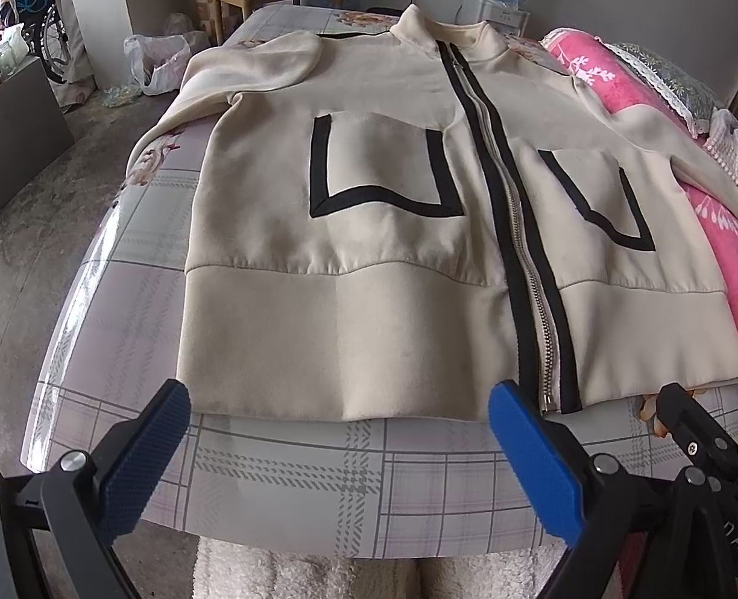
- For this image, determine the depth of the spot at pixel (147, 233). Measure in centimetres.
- 23.5 cm
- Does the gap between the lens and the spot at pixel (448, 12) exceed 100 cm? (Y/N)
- Y
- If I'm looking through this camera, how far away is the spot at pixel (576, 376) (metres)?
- 0.211 m
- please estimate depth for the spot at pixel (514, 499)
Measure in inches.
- 7.1 in
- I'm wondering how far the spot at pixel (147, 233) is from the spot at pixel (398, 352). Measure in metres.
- 0.198 m
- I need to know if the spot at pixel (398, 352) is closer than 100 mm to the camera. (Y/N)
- N
